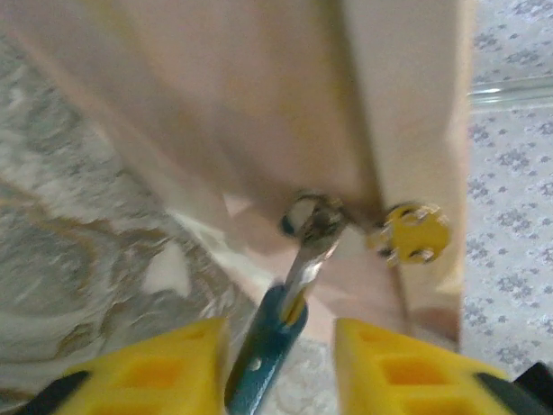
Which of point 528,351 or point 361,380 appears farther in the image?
point 528,351

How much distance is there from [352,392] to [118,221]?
7.5cm

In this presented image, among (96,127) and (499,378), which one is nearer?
(499,378)

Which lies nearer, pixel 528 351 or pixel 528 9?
pixel 528 9

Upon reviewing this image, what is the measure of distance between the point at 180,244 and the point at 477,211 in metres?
0.678

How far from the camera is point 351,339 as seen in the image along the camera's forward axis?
3.06 inches

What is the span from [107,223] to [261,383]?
58 millimetres

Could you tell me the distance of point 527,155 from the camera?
0.647 m

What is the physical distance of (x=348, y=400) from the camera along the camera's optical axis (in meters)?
0.082

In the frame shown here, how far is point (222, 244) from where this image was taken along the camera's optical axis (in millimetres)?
138

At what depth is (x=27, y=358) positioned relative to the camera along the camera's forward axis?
0.260 feet

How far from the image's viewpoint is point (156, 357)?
7.1 cm

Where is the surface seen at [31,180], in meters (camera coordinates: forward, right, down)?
(0.079, -0.055, -0.006)

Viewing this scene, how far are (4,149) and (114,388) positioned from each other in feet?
0.178

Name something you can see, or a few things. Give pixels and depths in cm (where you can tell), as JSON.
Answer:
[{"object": "silvery shackle", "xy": [310, 249]}, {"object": "padlock", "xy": [258, 357], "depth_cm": 8.1}, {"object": "pink pouch", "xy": [254, 96]}]

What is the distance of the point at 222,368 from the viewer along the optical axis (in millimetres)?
89

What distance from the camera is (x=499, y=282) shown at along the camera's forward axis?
613 mm

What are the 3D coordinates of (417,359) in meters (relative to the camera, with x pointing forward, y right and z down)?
(0.071, 0.028, 0.031)
